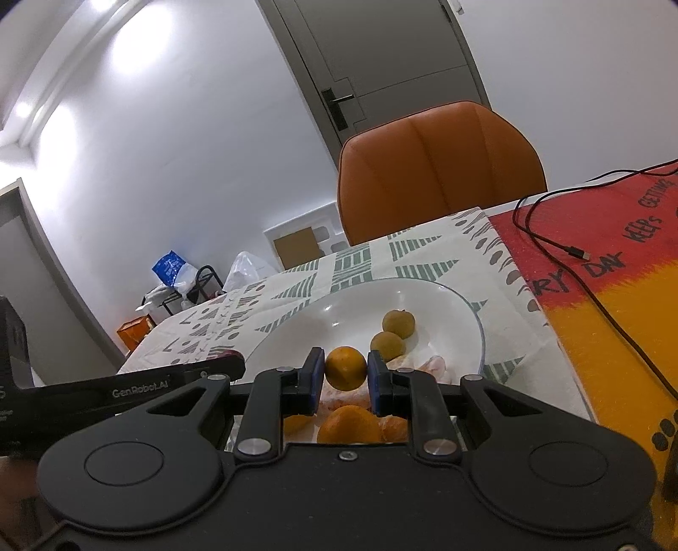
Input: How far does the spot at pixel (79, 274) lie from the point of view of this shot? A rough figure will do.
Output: Around 7 feet.
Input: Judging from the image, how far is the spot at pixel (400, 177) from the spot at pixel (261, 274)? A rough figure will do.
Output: Around 4 feet.
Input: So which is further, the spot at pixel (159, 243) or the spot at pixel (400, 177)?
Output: The spot at pixel (159, 243).
